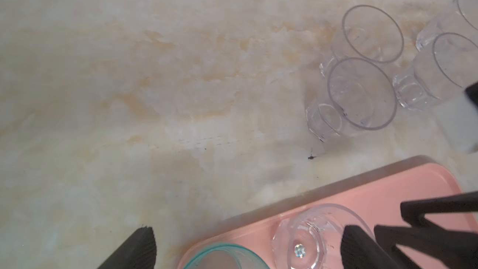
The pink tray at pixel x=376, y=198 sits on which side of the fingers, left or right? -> From what I can see, right.
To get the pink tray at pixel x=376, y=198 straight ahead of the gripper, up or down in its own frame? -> It's down.
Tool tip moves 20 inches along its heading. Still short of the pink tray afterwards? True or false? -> False.
